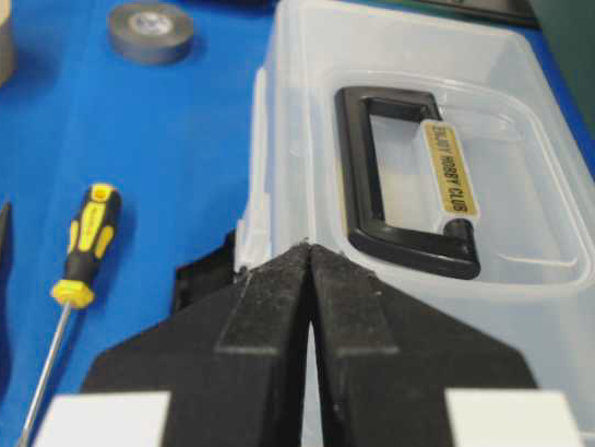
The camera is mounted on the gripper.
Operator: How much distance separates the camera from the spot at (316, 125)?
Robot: 35.9 cm
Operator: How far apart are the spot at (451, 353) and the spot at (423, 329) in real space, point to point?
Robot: 1.0 cm
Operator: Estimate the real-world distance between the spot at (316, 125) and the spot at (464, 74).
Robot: 14.3 cm
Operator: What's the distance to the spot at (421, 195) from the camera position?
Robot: 36.7 cm
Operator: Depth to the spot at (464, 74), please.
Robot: 45.3 cm
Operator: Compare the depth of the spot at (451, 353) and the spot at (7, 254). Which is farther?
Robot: the spot at (7, 254)
